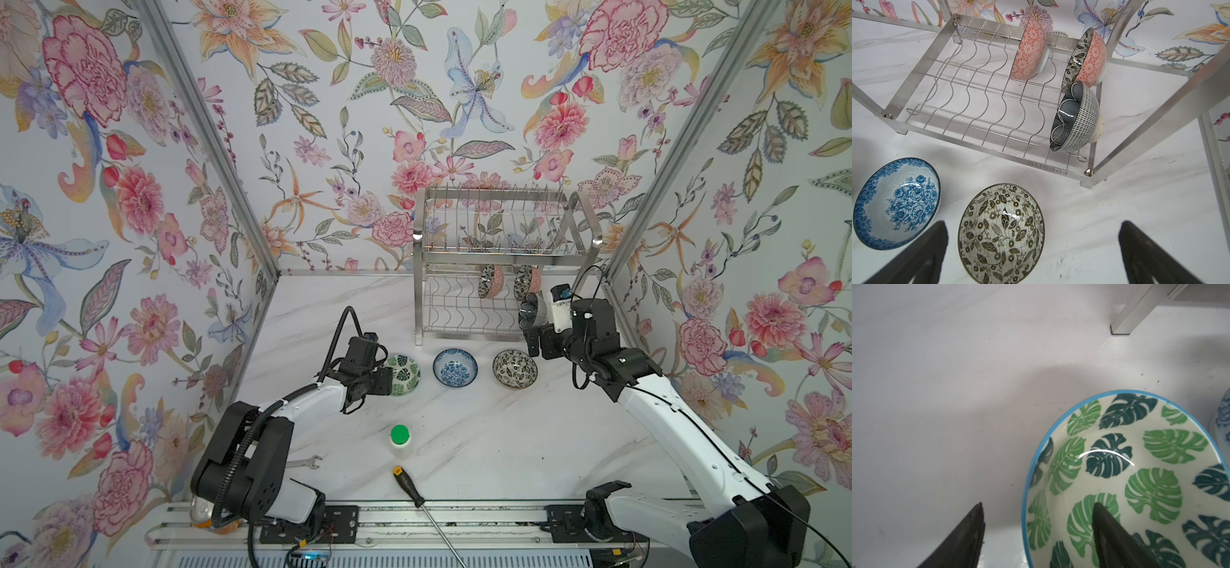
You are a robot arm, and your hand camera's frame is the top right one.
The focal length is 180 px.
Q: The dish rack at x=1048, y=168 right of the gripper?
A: yes
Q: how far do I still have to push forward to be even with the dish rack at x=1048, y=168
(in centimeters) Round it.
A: 16 centimeters
